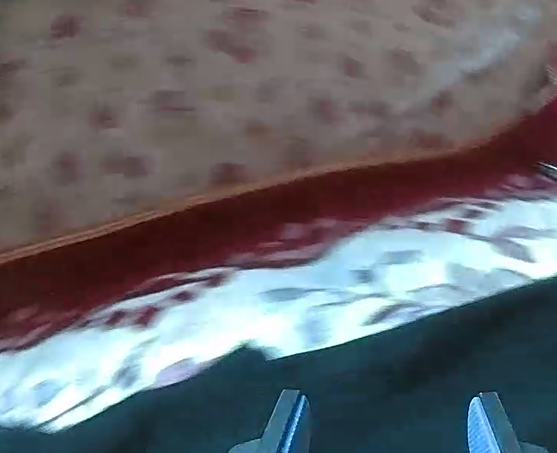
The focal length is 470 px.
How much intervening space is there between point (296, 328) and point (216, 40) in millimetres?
301

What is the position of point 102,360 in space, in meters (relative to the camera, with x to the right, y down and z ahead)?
(-0.129, 0.088, 0.309)

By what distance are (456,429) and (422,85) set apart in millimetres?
407

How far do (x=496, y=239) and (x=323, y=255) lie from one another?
0.489 ft

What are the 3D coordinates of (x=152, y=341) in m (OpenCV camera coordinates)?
(-0.091, 0.077, 0.318)

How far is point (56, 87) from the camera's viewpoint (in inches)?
16.20

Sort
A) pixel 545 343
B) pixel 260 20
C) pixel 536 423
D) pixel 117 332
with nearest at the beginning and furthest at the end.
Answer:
pixel 536 423 → pixel 545 343 → pixel 117 332 → pixel 260 20

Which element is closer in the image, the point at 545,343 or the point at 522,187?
the point at 545,343

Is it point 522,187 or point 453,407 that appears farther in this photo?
point 522,187

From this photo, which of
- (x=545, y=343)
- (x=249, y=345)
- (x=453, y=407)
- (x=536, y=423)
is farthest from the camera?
(x=249, y=345)

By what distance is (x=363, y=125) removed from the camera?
0.489m

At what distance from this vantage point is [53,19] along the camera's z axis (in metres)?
0.405

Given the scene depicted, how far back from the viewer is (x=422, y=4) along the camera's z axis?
1.706 feet

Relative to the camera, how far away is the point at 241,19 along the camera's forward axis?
455mm

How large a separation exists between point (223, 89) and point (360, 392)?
0.329 meters

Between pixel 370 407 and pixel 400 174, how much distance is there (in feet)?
1.069

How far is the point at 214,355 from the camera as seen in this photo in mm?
297

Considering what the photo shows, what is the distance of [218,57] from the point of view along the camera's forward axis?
45.0 cm

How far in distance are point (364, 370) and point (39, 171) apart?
1.157 feet

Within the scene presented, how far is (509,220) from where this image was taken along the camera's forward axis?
0.399 meters

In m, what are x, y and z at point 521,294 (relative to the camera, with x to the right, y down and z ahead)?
(0.155, 0.041, 0.271)

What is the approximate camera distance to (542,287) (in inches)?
10.86

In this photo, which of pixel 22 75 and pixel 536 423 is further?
pixel 22 75
